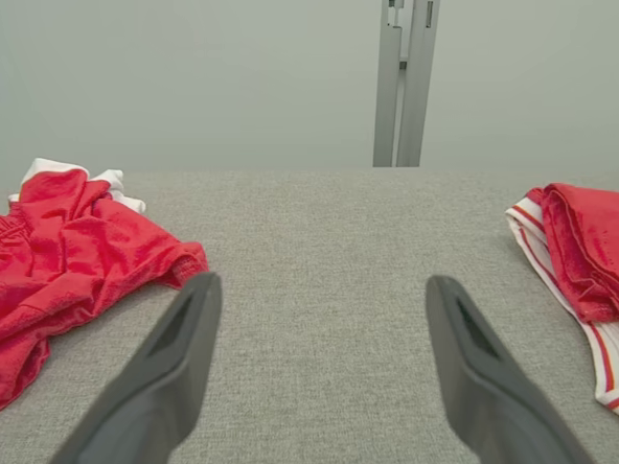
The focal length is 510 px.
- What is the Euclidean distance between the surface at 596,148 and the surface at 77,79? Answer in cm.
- 84.3 centimetres
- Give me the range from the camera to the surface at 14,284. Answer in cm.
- 26.0 centimetres
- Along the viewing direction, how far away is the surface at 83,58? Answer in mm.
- 765 millimetres
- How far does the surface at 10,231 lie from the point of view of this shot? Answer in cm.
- 35.0 centimetres
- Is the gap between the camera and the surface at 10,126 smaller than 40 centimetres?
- no
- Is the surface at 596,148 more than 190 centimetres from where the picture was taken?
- no
